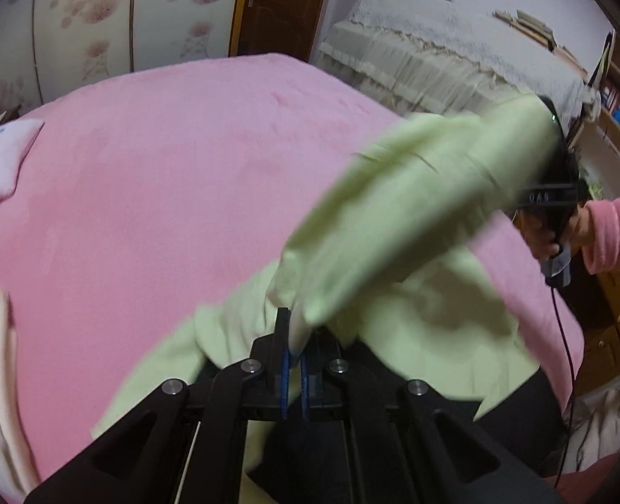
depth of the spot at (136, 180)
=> 382 millimetres
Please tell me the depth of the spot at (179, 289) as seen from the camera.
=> 291 millimetres
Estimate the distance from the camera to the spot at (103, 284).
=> 262 millimetres
